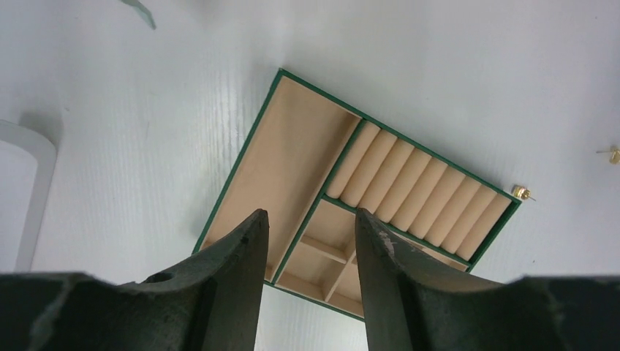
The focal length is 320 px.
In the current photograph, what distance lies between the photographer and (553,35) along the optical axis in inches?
9.39

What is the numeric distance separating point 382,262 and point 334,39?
0.610 ft

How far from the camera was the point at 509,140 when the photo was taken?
0.853 ft

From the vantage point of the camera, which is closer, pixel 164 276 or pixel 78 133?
pixel 164 276

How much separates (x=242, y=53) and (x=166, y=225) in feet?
0.490

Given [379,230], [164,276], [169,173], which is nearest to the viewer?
[164,276]

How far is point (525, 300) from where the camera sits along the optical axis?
34 millimetres

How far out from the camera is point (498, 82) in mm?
245

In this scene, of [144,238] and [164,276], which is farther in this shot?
[144,238]

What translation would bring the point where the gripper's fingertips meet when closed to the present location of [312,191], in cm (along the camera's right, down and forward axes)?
(0.0, -0.6, 10.3)

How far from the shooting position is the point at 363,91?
23.9 cm

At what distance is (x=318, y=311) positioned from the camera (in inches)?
11.53

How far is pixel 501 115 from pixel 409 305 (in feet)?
0.798

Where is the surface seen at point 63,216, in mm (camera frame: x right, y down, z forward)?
(-199, 32, 248)

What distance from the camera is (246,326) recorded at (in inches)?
3.88

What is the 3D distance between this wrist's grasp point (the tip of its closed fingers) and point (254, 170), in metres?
0.109

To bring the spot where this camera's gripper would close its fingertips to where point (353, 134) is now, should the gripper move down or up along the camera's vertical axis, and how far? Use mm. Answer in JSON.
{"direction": "up", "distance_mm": 49}

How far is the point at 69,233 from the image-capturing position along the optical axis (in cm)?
25.2

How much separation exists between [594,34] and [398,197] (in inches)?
7.71

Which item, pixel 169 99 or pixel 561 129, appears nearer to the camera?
pixel 169 99

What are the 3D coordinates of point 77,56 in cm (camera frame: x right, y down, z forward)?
(-16.5, -8.3, 21.7)

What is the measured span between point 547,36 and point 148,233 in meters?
0.350

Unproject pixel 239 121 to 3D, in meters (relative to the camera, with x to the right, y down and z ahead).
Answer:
(-0.057, -0.041, 0.238)

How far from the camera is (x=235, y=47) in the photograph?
224mm

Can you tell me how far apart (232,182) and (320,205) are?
0.236 feet

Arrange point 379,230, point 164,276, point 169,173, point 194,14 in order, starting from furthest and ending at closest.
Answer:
point 169,173 → point 194,14 → point 379,230 → point 164,276

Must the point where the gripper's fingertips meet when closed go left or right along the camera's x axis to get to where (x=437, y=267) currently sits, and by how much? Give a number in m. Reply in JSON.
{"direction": "right", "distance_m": 0.033}
